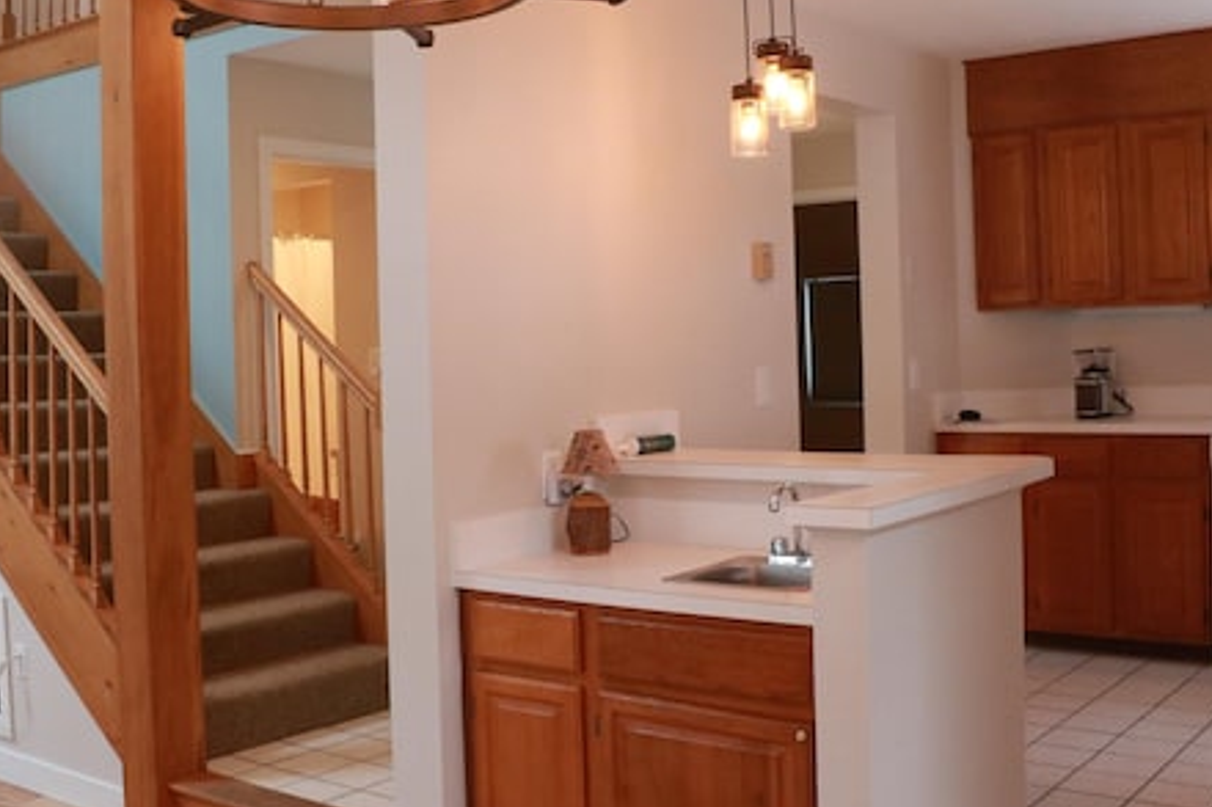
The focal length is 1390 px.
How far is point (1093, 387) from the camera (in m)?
6.172
